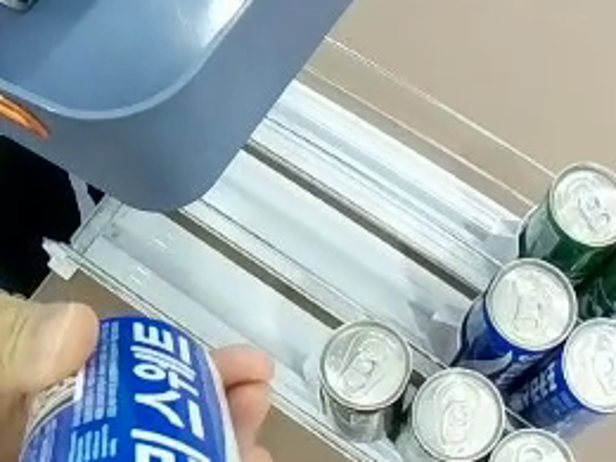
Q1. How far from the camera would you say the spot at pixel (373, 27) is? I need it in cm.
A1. 69.3

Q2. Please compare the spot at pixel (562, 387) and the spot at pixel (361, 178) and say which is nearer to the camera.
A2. spot at pixel (562, 387)

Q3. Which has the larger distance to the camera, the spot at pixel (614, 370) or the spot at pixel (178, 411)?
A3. spot at pixel (614, 370)

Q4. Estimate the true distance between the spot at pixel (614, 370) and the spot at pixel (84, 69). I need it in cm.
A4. 32.5

